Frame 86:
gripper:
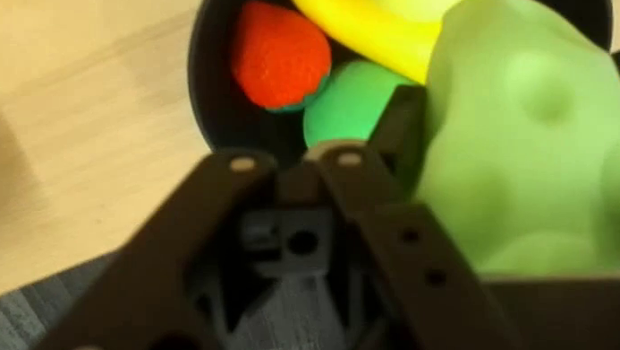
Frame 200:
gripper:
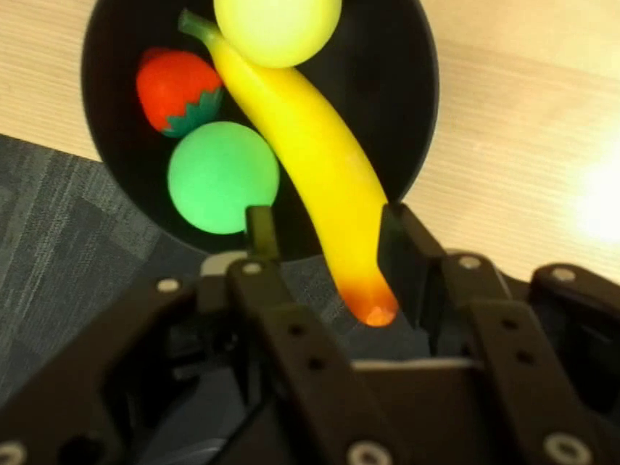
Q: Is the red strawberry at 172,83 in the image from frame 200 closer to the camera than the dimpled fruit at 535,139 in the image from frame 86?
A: No.
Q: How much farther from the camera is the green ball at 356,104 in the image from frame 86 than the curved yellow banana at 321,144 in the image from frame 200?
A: 0.048 m.
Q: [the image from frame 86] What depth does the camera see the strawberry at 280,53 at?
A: 0.301 m.
